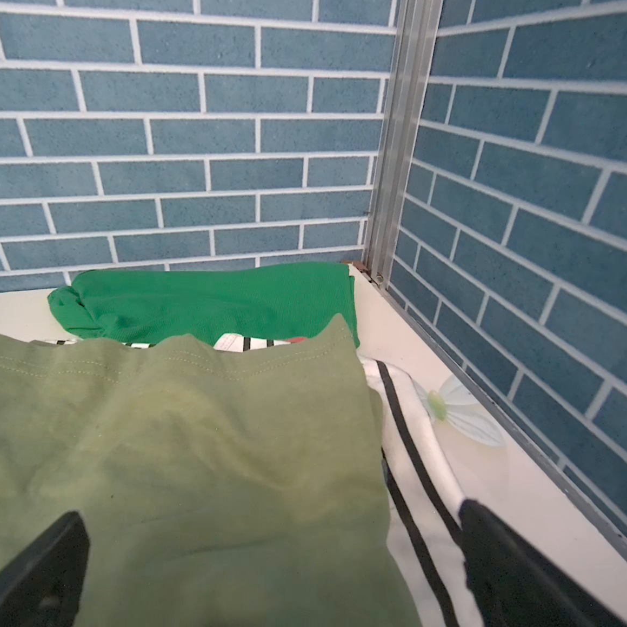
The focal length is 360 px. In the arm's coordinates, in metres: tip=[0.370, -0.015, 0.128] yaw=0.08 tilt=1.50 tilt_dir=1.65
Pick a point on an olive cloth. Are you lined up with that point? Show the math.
Olive cloth: at (210, 457)
Going straight down, the gripper lands at: (268, 603)
Gap right in the picture ~ -0.028 m
Gap up in the picture ~ 0.061 m
Picture right, in the arm's axes = (cos(yaw), sin(yaw)) = (cos(0.08), sin(0.08)) = (0.997, 0.080)
Picture up, in the arm's axes = (-sin(yaw), cos(yaw)) = (-0.080, 0.997)
Move = gap right * picture right + gap up * picture up = -0.028 * (0.997, 0.080) + 0.061 * (-0.080, 0.997) = (-0.033, 0.059) m
New position = tip + move = (0.370, -0.015) + (-0.033, 0.059) = (0.337, 0.044) m
Length of the move = sqrt((-0.033)**2 + 0.059**2) = 0.068 m
Lined up (within 0.02 m)? 0.068 >= 0.02, so no
